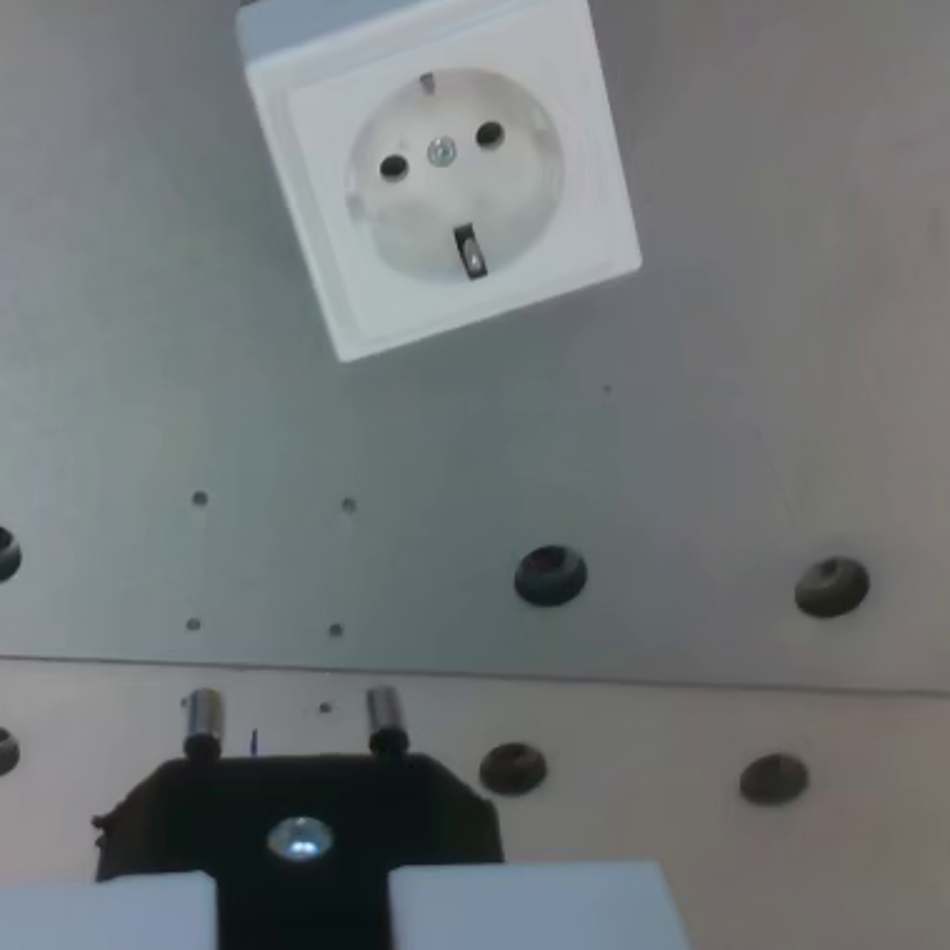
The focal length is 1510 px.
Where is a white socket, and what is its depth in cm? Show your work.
Position in the image: (423, 81)
Edges: (280, 183), (600, 82)
Span in pixels = sqrt((600 - 280)^2 + (183 - 82)^2) = 336 px
Actual span: about 5.9 cm
Depth = focal length * actual span / span in pixels = 1510 * 5.9 / 336 = 26.5 cm
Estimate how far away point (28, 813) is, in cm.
40.9
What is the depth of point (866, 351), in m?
0.351
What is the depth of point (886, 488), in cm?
36.8
